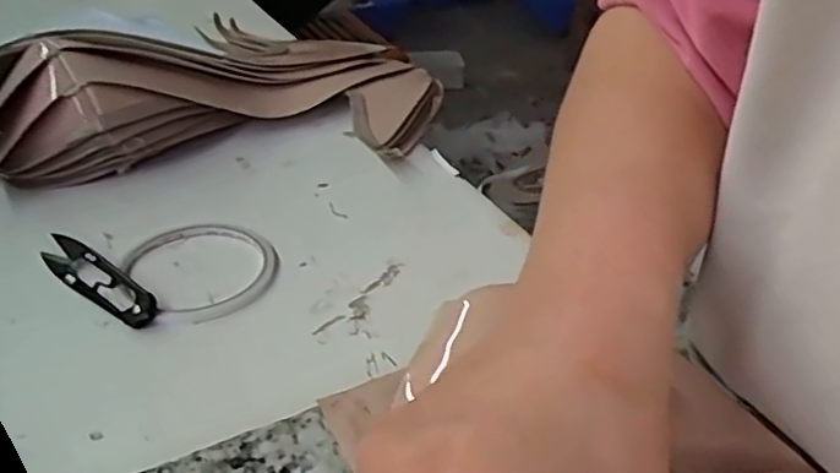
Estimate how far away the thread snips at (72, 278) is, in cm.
38.0
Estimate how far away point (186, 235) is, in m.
0.397
